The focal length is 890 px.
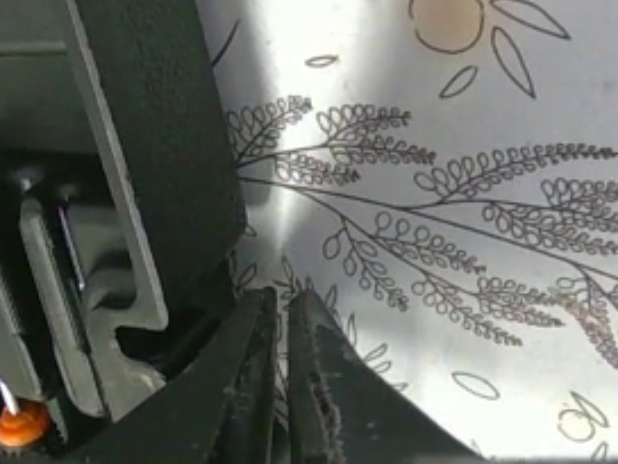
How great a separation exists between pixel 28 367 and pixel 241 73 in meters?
0.069

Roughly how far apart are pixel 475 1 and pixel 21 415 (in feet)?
0.403

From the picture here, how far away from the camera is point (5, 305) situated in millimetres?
158

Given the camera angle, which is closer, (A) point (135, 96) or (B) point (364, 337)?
(A) point (135, 96)

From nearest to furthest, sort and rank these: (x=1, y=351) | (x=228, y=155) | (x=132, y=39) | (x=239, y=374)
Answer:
(x=239, y=374) → (x=132, y=39) → (x=228, y=155) → (x=1, y=351)

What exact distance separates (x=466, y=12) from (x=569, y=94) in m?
0.017

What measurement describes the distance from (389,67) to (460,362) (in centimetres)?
5.1

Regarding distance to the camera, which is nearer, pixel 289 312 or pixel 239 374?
pixel 239 374

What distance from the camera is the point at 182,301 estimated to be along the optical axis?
13.9 cm

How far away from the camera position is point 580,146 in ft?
0.393

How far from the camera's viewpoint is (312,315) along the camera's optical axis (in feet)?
0.414

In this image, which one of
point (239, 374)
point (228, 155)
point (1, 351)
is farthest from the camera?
point (1, 351)

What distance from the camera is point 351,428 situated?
0.086 metres

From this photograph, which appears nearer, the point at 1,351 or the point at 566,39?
the point at 566,39

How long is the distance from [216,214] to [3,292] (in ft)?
0.144

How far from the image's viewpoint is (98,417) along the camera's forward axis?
0.165m

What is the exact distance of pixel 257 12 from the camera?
0.134 m

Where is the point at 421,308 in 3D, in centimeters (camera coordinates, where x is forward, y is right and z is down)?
(14.5, 1.8, 1.2)

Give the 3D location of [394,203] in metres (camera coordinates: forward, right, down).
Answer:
(0.139, 0.013, -0.004)

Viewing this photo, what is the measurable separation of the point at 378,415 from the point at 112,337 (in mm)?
69

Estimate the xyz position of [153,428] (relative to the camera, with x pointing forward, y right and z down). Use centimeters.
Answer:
(8.6, -1.5, 1.9)

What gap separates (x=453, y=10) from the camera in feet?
0.391

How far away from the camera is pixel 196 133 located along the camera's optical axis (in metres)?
0.138
